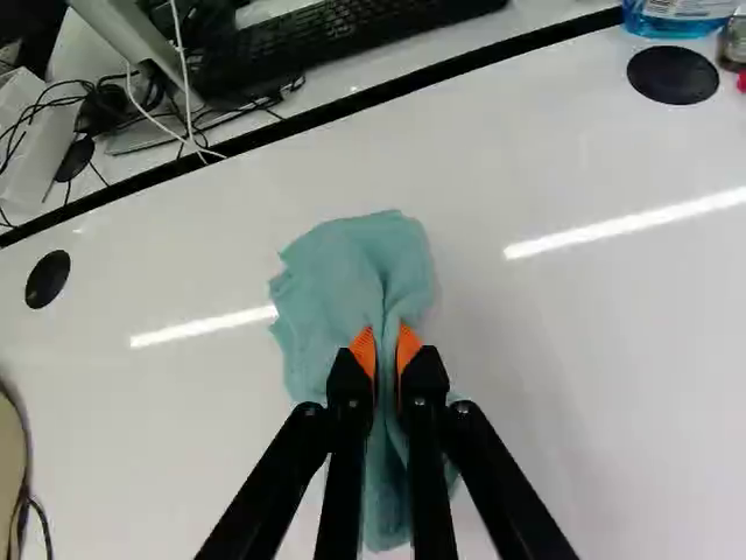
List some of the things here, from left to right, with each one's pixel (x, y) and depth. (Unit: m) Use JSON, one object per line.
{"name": "black computer mouse", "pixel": [79, 153], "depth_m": 0.452}
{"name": "black keyboard", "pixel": [260, 57], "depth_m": 0.376}

